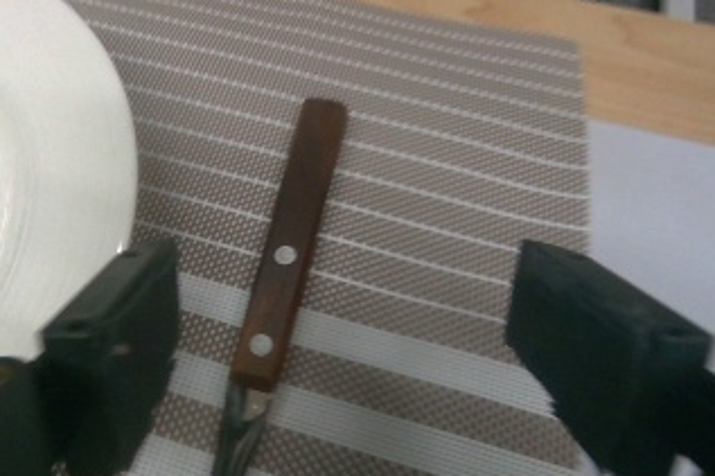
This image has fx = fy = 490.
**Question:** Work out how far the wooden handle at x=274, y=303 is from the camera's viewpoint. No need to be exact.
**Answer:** Roughly 14 centimeters.

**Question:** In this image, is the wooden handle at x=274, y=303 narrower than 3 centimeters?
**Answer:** Yep

